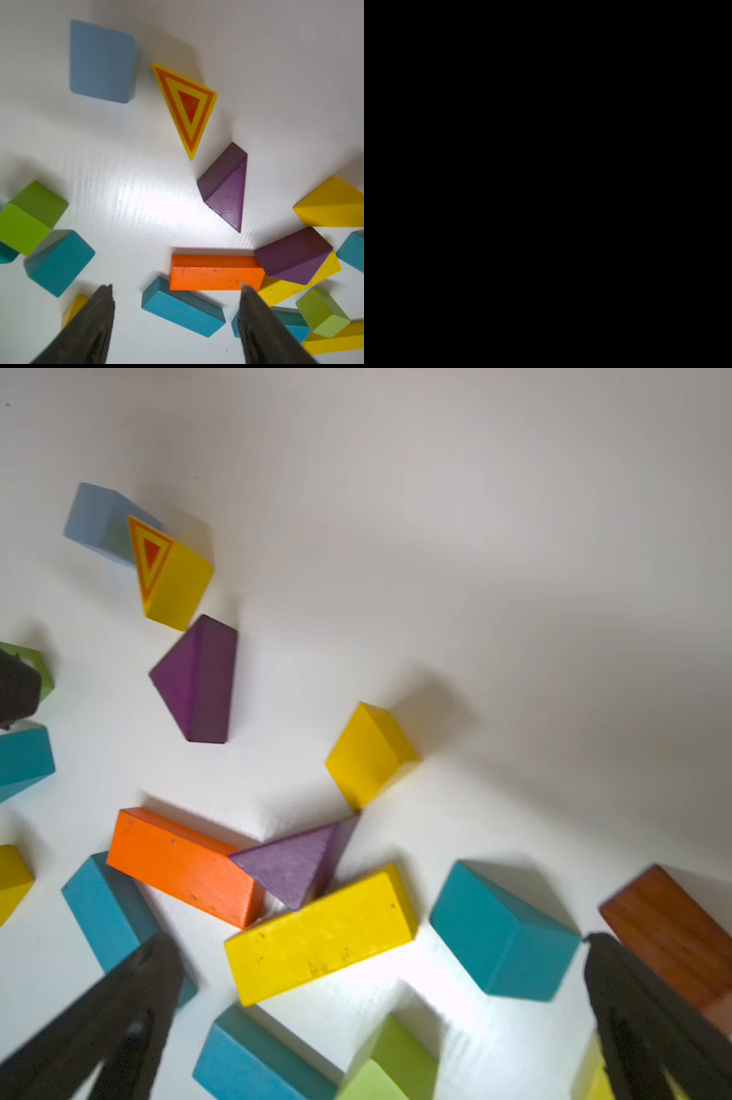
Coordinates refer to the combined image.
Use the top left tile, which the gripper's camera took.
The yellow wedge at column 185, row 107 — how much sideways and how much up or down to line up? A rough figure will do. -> Jog 0 centimetres to the right and 7 centimetres up.
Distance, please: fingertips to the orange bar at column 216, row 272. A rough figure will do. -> About 10 centimetres straight-line.
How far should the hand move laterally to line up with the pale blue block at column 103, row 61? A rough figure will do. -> Roughly 4 centimetres to the left.
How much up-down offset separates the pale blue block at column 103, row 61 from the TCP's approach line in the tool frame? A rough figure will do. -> 9 centimetres up.
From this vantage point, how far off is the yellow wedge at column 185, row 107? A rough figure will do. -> That's 11 centimetres.
